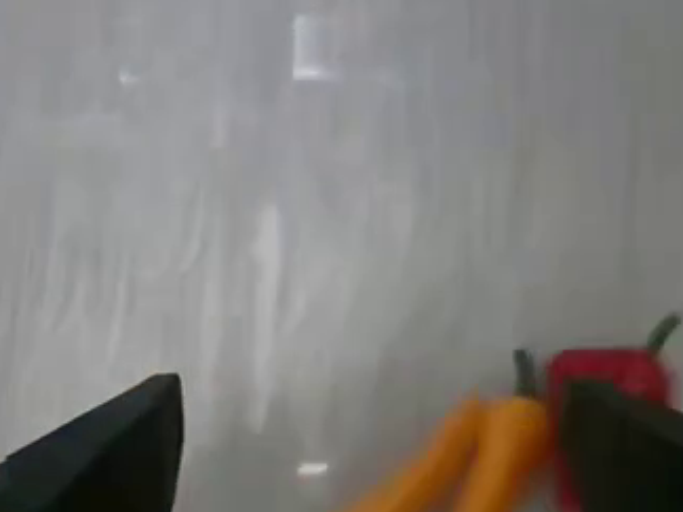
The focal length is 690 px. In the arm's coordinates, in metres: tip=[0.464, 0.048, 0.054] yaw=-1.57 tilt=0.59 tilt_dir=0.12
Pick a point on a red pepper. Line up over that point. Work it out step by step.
Red pepper: at (631, 367)
Going straight down, the gripper lands at: (376, 430)
Offset right in the picture ≈ 0.049 m
Offset up in the picture ≈ 0.011 m
Picture right, in the arm's axes = (cos(yaw), sin(yaw)) = (cos(-1.57), sin(-1.57)) = (0.001, -1.000)
Picture up, in the arm's axes = (-sin(yaw), cos(yaw)) = (1.000, 0.001)
Move = offset right × picture right + offset up × picture up = 0.049 × (0.001, -1.000) + 0.011 × (1.000, 0.001) = (0.011, -0.049) m
New position = tip + move = (0.464, 0.048) + (0.011, -0.049) = (0.475, -0.001) m
Length of the move = √(0.011² + (-0.049)²) = 0.050 m
Lined up to begin with (within 0.02 m)? 0.050 ≥ 0.02, so no
